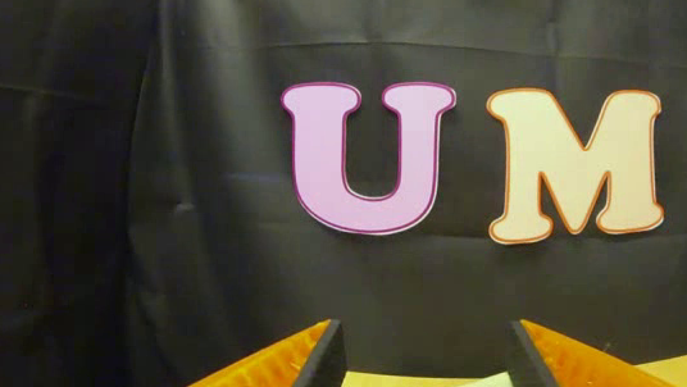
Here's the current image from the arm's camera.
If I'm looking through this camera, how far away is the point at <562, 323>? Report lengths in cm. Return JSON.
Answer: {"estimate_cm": 63.8}
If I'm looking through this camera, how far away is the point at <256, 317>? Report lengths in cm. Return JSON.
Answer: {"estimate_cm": 79.7}
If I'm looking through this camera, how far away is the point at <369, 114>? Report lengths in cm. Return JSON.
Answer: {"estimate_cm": 67.2}
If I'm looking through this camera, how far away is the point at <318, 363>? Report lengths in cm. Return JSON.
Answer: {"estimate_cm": 12.1}
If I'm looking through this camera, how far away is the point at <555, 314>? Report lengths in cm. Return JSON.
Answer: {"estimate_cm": 63.9}
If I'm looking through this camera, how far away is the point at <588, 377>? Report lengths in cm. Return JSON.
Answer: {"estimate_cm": 9.2}
